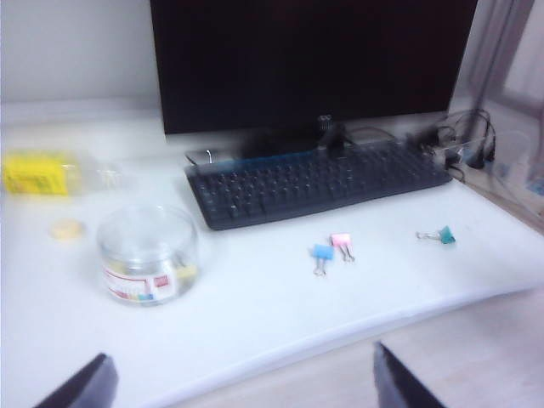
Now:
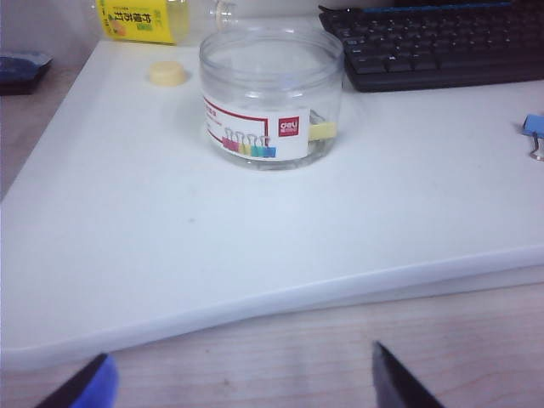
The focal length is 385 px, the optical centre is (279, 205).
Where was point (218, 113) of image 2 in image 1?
[112, 277]
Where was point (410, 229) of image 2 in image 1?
[239, 338]
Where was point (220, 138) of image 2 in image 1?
[114, 290]
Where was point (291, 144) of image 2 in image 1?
[164, 291]
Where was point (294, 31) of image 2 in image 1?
[162, 207]
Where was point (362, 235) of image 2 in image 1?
[211, 346]
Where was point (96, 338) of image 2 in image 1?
out of view
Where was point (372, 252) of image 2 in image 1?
[216, 357]
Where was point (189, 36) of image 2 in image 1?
[81, 187]
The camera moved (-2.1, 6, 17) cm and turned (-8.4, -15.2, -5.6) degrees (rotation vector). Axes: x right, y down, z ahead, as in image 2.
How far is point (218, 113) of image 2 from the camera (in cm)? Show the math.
In image 1: (112, 277)
Lens distortion: small
Without the rotation = (112, 277) rotated by (8.4, 15.2, 5.6) degrees = (222, 206)
Disparity in y = 206 − 113 = 93 px
Pixels from centre = 206 − 205 = 1 px
Depth = (focal length × move down − pixels from centre × move ahead) ÷ disparity = (385 × 6 − 1 × 17) ÷ 93 = (2310 − 17) ÷ 93 = 2293 ÷ 93 = 24.7 cm
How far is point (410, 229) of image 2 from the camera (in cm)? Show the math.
In image 1: (239, 338)
Lens distortion: small
Without the rotation = (239, 338) rotated by (8.4, 15.2, 5.6) degrees = (332, 278)
Disparity in x = 332 − 410 = -78 px
Pixels from centre = 332 − 279 = 53 px
Depth = (focal length × move right − pixels from centre × move ahead) ÷ disparity = (385 × (-2.1) − 53 × 17) ÷ (-78) = (-808.5 − 901) ÷ (-78) = -1709.5 ÷ (-78) = 21.9 cm
